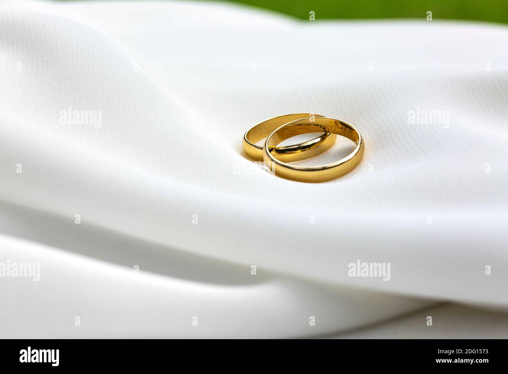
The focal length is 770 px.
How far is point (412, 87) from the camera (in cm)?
17.2
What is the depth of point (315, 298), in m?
0.139
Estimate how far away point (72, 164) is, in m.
0.145
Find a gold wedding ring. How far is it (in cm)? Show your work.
Position in the image: (312, 170)
Edges: (262, 154), (364, 146)
Size in the image = √((364 - 262)² + (154 - 146)²) = 102 px
Real size ≈ 2.1 cm
Distance = focal length · real size / size in the image = 770 · 2.1 / 102 = 15.9 cm
